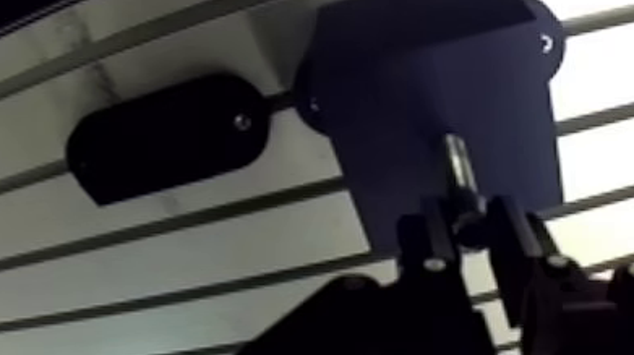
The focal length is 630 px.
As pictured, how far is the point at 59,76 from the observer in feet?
0.894

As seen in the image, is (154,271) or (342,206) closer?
(342,206)

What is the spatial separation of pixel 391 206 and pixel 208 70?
0.348ft

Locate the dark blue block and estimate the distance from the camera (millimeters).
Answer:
(404,60), 188 millimeters

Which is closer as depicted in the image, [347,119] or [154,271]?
[347,119]

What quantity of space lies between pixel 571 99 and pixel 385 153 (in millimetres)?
116

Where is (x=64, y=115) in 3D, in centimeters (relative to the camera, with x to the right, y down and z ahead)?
(-12.3, -2.9, 28.4)

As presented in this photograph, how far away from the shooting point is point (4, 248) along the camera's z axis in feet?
1.107

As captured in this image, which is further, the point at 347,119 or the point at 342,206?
the point at 342,206

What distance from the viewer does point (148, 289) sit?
348 millimetres

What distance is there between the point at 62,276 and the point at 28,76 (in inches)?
5.05

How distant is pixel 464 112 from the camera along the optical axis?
196mm

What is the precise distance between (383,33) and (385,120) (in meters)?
0.031

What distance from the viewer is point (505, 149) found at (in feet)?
0.668

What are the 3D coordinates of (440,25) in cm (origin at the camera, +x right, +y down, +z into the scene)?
(4.0, -5.0, 19.7)

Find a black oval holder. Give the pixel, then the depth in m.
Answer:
[161, 138], 0.276 m

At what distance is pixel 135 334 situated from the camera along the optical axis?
0.373 metres

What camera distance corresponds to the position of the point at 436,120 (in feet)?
0.653

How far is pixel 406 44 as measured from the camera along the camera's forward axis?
7.57 inches
